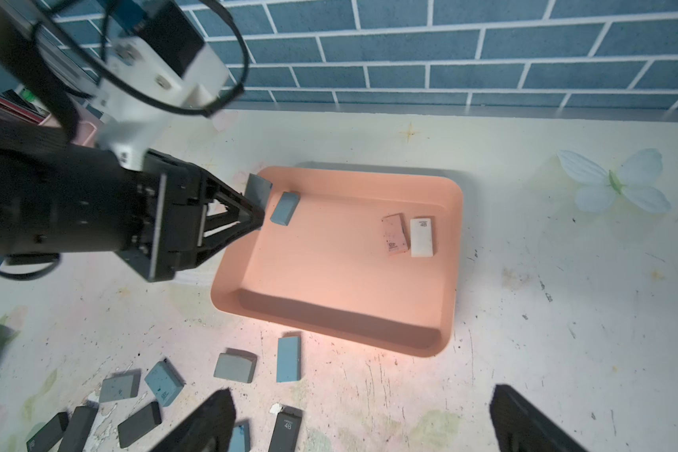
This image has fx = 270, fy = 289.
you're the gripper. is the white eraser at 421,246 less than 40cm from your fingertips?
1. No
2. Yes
2.
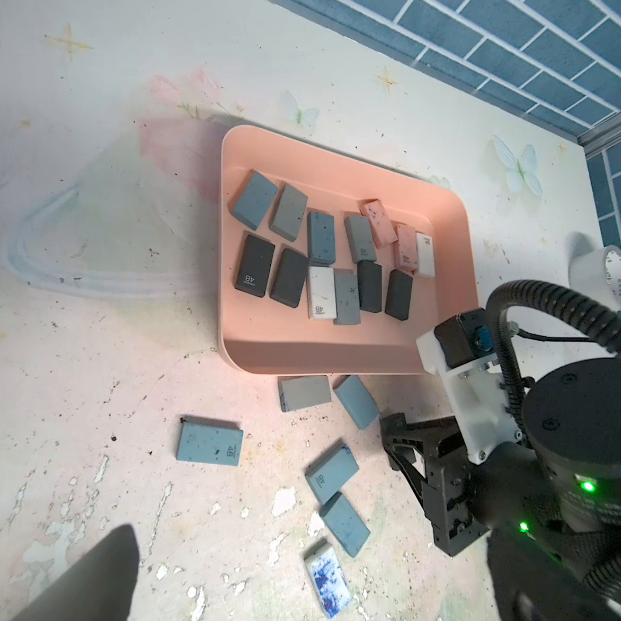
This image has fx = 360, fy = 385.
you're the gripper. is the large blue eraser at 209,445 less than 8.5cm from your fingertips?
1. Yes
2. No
2.
